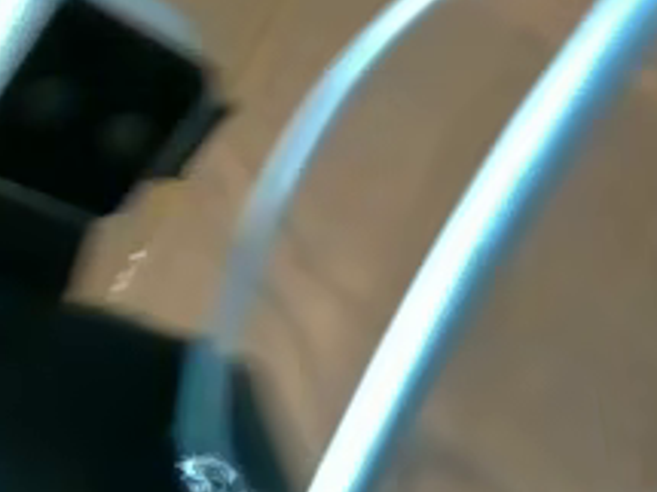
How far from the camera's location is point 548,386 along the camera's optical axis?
1.534 ft

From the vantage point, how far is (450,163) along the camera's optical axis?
0.597 metres

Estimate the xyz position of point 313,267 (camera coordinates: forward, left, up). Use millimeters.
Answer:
(688, 13, -14)

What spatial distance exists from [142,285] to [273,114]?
0.229m

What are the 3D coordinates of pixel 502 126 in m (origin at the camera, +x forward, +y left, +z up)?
(0.568, -0.094, 0.067)

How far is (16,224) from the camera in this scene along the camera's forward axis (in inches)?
7.51

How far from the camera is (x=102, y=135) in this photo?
0.188 meters

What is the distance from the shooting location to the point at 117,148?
19.0 centimetres

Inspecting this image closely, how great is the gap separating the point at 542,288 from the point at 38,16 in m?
0.364

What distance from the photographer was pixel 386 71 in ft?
2.304

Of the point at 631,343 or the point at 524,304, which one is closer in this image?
the point at 631,343

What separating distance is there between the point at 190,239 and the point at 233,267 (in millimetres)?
108

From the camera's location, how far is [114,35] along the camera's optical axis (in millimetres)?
176

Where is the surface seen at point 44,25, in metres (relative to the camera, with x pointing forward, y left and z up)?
(0.169, 0.050, 0.039)

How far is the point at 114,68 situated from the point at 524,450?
33.6 centimetres

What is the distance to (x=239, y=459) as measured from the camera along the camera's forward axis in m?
0.197

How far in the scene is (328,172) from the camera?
2.347 feet

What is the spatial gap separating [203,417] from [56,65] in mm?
80

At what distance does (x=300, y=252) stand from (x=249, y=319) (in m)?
0.070
